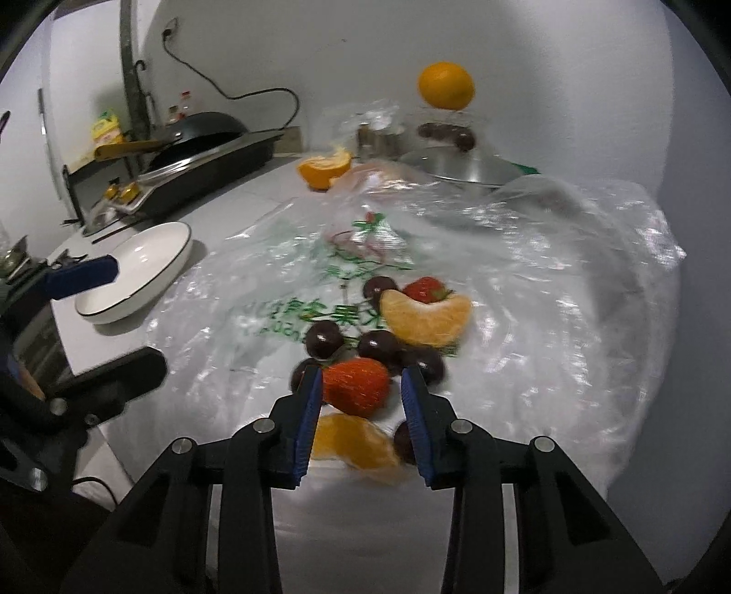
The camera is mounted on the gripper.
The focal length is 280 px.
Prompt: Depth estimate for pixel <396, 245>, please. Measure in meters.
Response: I'd say 0.223 meters.

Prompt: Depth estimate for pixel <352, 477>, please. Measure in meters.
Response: I'd say 0.128 meters.

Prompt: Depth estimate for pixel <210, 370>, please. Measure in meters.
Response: I'd say 0.181 meters.

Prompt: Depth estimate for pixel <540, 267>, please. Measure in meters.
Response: I'd say 0.156 meters.

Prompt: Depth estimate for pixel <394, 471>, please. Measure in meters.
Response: I'd say 0.122 meters.

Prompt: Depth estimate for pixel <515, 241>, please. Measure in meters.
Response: I'd say 0.164 meters.

